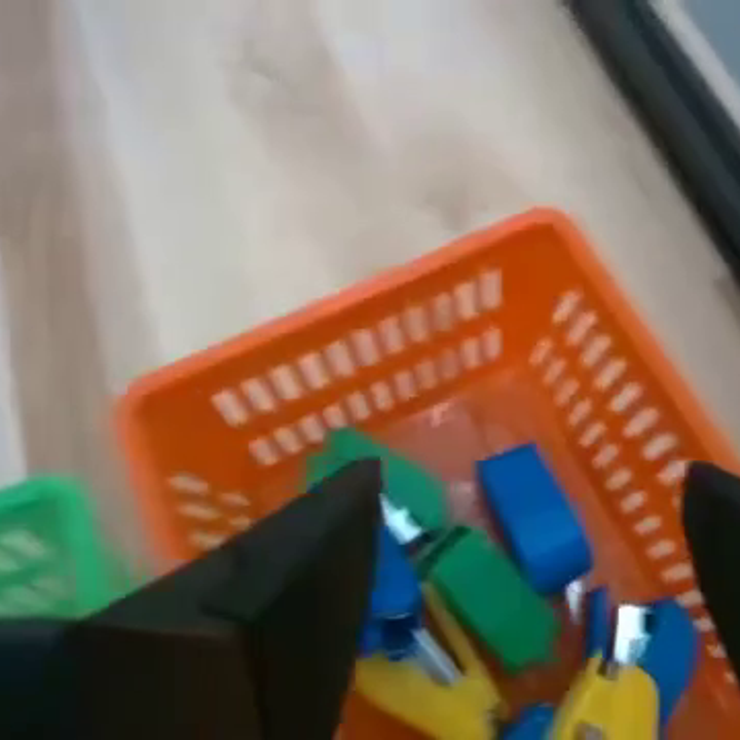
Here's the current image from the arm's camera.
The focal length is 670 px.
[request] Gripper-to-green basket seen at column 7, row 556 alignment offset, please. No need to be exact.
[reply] Left: 11cm, then down: 3cm
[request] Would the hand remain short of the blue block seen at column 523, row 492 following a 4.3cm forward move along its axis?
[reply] Yes
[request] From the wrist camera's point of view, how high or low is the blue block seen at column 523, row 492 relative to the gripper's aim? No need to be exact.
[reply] Down: 3cm
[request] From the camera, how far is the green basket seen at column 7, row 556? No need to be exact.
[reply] Approximately 15cm
